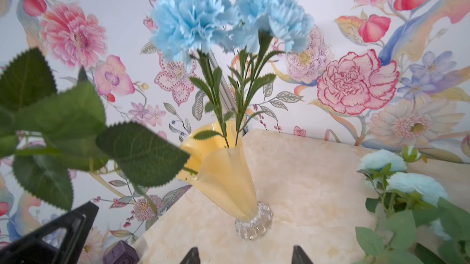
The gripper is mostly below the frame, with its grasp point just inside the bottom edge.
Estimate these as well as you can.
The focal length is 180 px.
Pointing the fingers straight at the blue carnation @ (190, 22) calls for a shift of 1.6 inches left and 4.3 inches up.
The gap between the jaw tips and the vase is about 8.0 inches.
